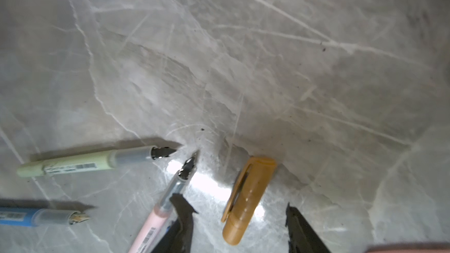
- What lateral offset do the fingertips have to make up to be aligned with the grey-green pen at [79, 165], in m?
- left 0.105 m
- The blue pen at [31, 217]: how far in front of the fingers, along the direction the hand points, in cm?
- 2.7 cm
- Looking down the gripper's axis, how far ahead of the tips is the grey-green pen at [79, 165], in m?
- 0.031 m
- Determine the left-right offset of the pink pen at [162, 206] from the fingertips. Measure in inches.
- left 2.0 in
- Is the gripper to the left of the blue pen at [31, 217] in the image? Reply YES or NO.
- NO
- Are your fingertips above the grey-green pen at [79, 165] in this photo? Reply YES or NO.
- NO
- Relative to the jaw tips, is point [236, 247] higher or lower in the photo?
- lower
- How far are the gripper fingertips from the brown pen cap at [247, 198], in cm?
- 1.4 cm
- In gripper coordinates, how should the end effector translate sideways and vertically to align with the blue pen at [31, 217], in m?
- left 0.156 m and down 0.034 m
